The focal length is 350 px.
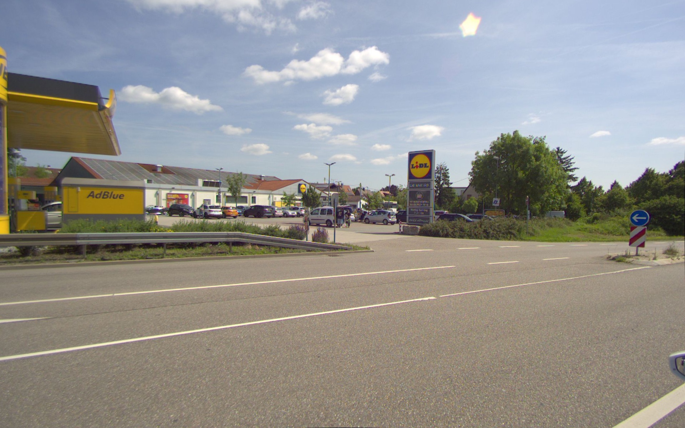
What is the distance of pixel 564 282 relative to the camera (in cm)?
786

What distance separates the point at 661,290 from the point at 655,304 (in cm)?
159

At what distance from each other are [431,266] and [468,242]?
355 inches

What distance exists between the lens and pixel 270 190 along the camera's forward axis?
7034 centimetres

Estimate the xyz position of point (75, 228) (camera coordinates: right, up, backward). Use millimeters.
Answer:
(-8103, -357, -10573)

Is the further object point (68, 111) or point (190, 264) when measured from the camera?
point (68, 111)

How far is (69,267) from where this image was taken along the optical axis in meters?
8.94

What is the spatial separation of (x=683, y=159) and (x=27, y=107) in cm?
7456

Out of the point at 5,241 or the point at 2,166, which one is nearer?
the point at 5,241

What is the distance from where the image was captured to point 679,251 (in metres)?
13.8

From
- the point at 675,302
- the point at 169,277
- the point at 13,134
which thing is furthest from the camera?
the point at 13,134

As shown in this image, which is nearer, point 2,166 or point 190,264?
point 190,264

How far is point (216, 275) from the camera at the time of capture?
826 centimetres

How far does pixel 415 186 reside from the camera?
1041 inches

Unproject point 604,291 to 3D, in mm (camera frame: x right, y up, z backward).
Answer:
(5297, -1466, -7182)

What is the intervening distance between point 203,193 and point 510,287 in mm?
58048

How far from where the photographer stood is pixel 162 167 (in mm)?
68910

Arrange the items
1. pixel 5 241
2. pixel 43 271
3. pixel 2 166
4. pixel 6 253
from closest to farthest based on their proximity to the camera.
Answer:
pixel 43 271 → pixel 5 241 → pixel 6 253 → pixel 2 166

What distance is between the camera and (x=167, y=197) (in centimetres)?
5378

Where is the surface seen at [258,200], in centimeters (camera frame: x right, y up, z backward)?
(-1672, 291, -6817)

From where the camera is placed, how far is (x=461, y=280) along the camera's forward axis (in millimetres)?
7972

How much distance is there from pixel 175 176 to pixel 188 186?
11192mm

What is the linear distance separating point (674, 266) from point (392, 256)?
8.35 meters
